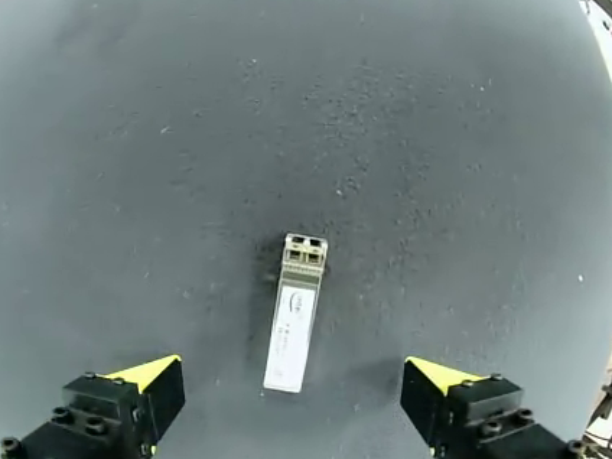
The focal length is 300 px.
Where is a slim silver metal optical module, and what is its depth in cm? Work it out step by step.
Pixel: (303, 251)
Opposite edges: (276, 310), (313, 316)
Size in pixels = sqrt((313 - 276)^2 + (316 - 310)^2) = 37 px
True size ≈ 1.2 cm
Distance from the camera = focal length * true size / size in pixels = 300 * 1.2 / 37 = 9.7 cm
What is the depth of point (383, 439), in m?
0.104
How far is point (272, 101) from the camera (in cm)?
10.6
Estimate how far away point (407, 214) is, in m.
0.105
